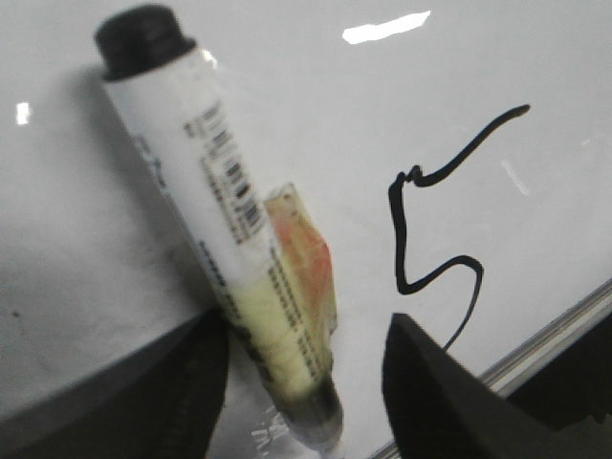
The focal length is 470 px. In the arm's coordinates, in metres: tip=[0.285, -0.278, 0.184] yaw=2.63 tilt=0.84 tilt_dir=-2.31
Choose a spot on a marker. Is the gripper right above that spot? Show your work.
Marker: pixel (160, 85)
Spot straight below the gripper: (305, 344)
Gap right in the image ≈ -0.040 m
Gap up in the image ≈ 0.028 m
Image right, in the arm's axes = (cos(yaw), sin(yaw)) = (cos(2.63), sin(2.63)) = (-0.872, 0.490)
Image up, in the arm's axes = (-sin(yaw), cos(yaw)) = (-0.490, -0.872)
Move = gap right × image right + gap up × image up = -0.040 × (-0.872, 0.490) + 0.028 × (-0.490, -0.872) = (0.021, -0.044) m
New position = tip + move = (0.285, -0.278) + (0.021, -0.044) = (0.306, -0.322) m
Length of the move = √(0.021² + (-0.044)²) = 0.049 m
Lined up (within 0.02 m)? 0.049 ≥ 0.02, so no
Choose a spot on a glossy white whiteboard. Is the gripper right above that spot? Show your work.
Glossy white whiteboard: pixel (335, 115)
Spot straight below the gripper: (305, 344)
Gap right in the image ≈ -0.002 m
Gap up in the image ≈ 0.049 m
Image right, in the arm's axes = (cos(yaw), sin(yaw)) = (cos(2.63), sin(2.63)) = (-0.872, 0.490)
Image up, in the arm's axes = (-sin(yaw), cos(yaw)) = (-0.490, -0.872)
Move = gap right × image right + gap up × image up = -0.002 × (-0.872, 0.490) + 0.049 × (-0.490, -0.872) = (-0.022, -0.044) m
New position = tip + move = (0.285, -0.278) + (-0.022, -0.044) = (0.263, -0.322) m
Length of the move = √((-0.022)² + (-0.044)²) = 0.049 m
Lined up (within 0.02 m)? 0.049 ≥ 0.02, so no
